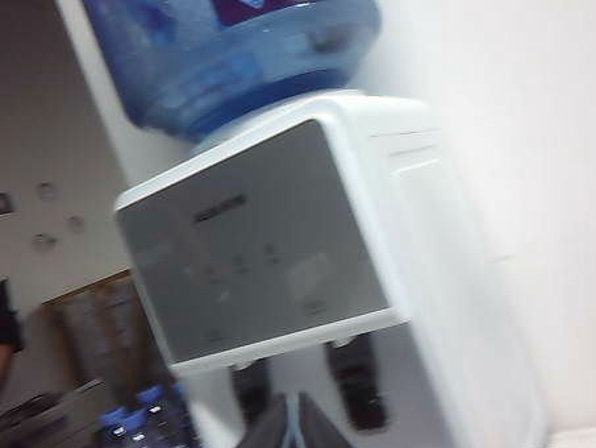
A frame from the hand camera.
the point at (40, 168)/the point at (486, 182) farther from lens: the point at (40, 168)
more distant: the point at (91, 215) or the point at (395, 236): the point at (91, 215)
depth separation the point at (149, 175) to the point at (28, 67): 1.7 metres
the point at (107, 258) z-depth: 2.3 metres
